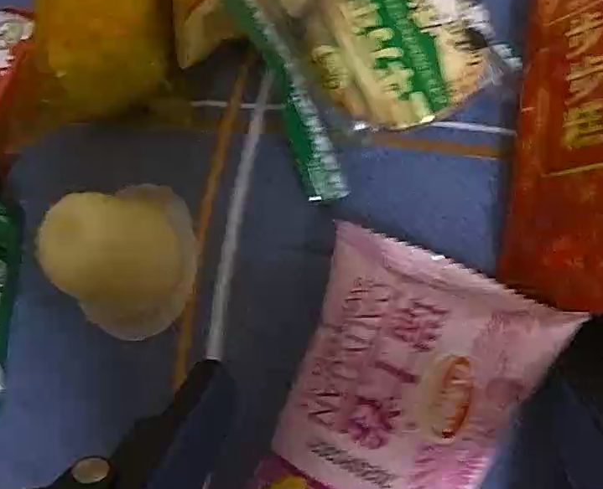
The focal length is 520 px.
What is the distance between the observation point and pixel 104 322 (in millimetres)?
157

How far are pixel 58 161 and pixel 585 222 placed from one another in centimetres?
17.4

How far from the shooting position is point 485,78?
5.23 inches

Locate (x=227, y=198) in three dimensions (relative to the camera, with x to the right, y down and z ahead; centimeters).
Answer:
(-2.3, -1.4, 15.7)

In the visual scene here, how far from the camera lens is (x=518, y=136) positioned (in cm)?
13.3

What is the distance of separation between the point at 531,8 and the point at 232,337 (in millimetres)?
136

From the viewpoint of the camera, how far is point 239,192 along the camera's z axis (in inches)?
6.17

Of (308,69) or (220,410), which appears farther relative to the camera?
(308,69)

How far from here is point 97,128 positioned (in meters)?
0.17

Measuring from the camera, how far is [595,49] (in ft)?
0.36

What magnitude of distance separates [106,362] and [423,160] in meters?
0.12

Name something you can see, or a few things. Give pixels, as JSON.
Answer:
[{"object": "pink packet", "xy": [399, 424]}]

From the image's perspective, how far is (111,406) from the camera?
0.499 feet

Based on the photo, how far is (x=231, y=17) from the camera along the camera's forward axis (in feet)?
0.45

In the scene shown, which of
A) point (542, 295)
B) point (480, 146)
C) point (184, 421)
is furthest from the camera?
point (480, 146)

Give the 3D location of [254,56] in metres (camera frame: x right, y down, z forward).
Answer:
(-0.017, -0.063, 0.166)

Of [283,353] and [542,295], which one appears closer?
[542,295]

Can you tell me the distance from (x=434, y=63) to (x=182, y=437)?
0.11 m
